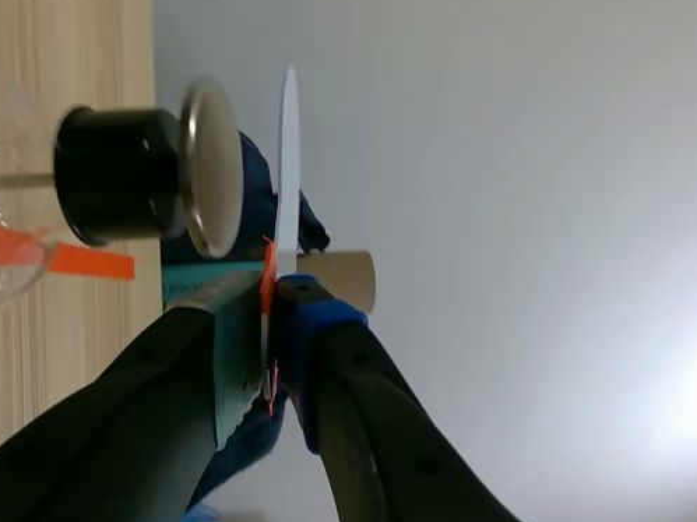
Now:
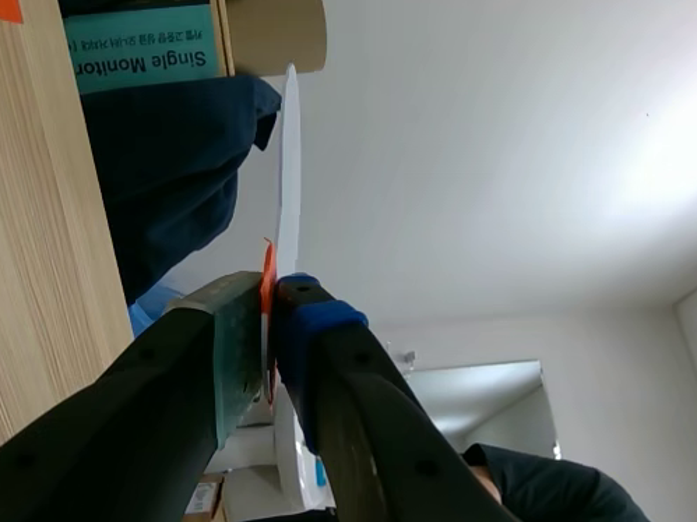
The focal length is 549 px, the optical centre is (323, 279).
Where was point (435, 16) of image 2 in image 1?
[469, 262]
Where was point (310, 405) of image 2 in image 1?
on the gripper
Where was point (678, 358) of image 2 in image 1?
out of view
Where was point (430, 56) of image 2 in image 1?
[466, 295]
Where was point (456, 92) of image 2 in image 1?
[490, 326]
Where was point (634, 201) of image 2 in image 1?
[683, 438]
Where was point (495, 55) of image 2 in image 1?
[525, 295]
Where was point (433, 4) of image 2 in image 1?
[467, 253]
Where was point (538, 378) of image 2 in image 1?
out of view
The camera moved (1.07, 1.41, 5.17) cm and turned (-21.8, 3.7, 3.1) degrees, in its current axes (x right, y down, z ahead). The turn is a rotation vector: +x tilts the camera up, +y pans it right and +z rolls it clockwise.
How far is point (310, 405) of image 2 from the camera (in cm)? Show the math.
Same point in image 1: it moves with the camera, so can't triangulate
Depth ≈ 10.5 cm
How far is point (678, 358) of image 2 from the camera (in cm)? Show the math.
Same point in image 1: out of view, so can't triangulate
Depth ≈ 225.0 cm
